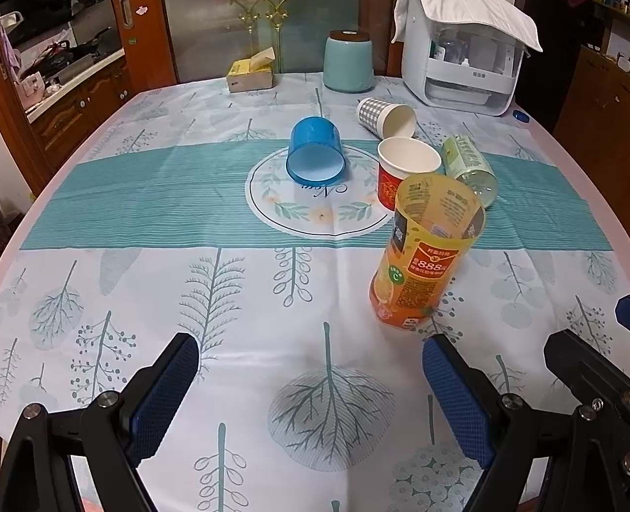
What is the direct line distance between the point at column 180, row 13 and the tablecloth at column 62, row 227?
(A) 31 centimeters
(B) 62 centimeters
(B)

What is the distance between the camera and the checked paper cup at column 384, row 117?
(A) 40 centimeters
(B) 78 centimeters
(A)

Which is nearer to the camera, would you say: the pale blue canister at column 348, row 62 or the orange juice-label cup at column 424, row 257?
(A) the pale blue canister
(B) the orange juice-label cup
(B)

How far does the camera sit from the blue cup at column 315, row 157?
(A) 91 centimeters
(B) 21 centimeters
(C) 34 centimeters
(D) 56 centimeters
(C)

What distance separates the tablecloth at column 62, row 227 from the camera?
(A) 16 centimeters
(B) 71 centimeters
(C) 33 centimeters
(C)

Of the point at column 180, row 13 and the point at column 64, row 145, which sits deeper in the scene?
(A) the point at column 180, row 13
(B) the point at column 64, row 145
(B)

